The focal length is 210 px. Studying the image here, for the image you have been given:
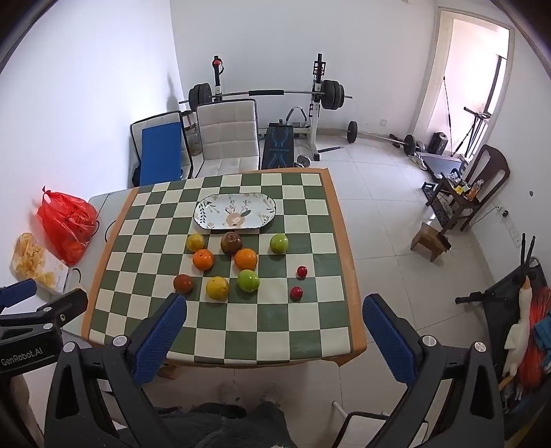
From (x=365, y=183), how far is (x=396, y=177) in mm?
469

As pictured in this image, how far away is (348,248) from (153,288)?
2.032ft

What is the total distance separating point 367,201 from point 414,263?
0.70 metres

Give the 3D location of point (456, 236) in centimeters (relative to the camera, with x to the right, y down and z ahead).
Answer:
(185.2, 2.7, 155.4)

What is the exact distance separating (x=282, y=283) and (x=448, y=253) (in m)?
1.79

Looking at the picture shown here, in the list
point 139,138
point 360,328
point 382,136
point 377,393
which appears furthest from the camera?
point 382,136

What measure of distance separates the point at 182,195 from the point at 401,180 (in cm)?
221.5

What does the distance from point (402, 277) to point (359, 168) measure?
1275mm

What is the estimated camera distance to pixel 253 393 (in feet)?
3.03

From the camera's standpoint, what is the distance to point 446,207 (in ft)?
5.72

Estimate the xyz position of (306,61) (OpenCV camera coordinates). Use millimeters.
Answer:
(354, -1863, 1711)

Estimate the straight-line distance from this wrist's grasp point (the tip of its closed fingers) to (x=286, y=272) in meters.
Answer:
0.47

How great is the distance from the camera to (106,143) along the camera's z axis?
35.50 inches

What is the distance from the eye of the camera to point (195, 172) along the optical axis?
55.71 inches

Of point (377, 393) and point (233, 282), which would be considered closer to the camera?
point (233, 282)

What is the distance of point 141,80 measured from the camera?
1.09 metres

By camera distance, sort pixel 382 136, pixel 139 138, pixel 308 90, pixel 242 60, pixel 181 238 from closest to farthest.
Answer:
pixel 181 238 → pixel 139 138 → pixel 242 60 → pixel 308 90 → pixel 382 136

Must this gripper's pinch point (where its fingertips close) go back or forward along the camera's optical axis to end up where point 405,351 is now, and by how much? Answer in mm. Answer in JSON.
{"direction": "back", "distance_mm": 60}

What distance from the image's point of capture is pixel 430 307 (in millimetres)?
1178

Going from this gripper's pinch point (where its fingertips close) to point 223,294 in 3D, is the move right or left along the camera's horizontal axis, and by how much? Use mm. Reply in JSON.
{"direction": "left", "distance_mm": 131}

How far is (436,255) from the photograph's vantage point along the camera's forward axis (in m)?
1.35

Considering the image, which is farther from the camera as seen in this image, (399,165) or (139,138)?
(399,165)

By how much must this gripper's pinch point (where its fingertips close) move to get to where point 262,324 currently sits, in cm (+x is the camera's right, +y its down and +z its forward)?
(-2.9, 19.4, 37.9)

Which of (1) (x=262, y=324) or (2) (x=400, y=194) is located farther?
(2) (x=400, y=194)

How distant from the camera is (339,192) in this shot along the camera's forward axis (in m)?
1.85

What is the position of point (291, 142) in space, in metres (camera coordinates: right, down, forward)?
(0.176, -0.908, 1.981)

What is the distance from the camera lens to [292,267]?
1.984ft
